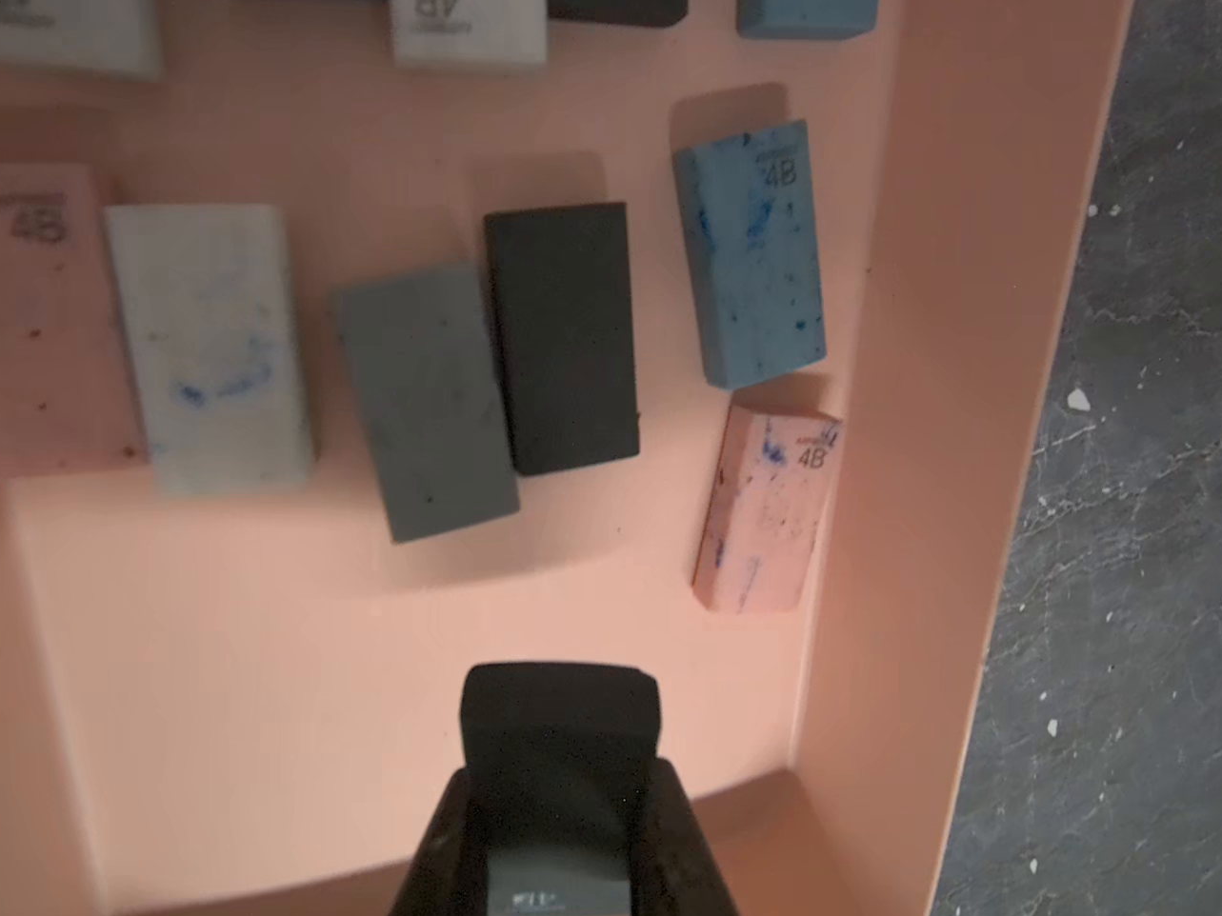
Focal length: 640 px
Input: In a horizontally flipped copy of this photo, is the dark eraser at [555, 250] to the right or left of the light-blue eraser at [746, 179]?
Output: Right.
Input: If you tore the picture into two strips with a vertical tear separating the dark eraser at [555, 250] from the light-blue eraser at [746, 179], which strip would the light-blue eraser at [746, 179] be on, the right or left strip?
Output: Right.
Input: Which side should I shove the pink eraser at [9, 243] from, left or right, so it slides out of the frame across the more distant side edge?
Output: Left.
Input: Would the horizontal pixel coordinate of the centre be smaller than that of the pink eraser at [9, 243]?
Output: No.
